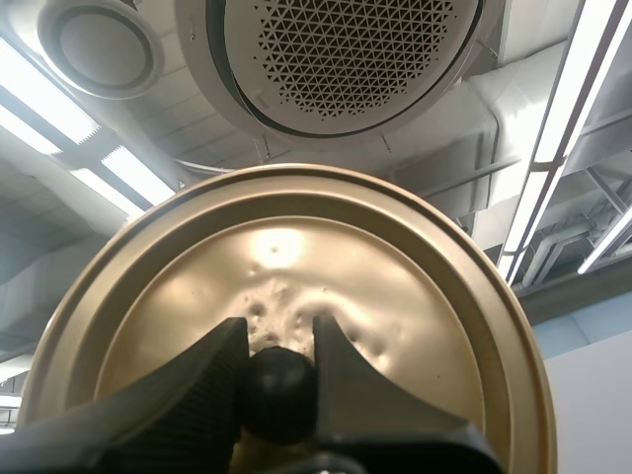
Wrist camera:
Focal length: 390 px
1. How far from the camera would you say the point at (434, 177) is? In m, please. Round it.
Its depth is about 2.1 m.
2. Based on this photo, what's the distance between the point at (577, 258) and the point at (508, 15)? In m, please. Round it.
roughly 3.9 m
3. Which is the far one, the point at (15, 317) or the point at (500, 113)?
The point at (15, 317) lies farther out.
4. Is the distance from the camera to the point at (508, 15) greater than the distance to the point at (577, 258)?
no
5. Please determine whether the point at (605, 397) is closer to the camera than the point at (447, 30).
yes
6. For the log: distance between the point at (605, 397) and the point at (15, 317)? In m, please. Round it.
roughly 2.9 m
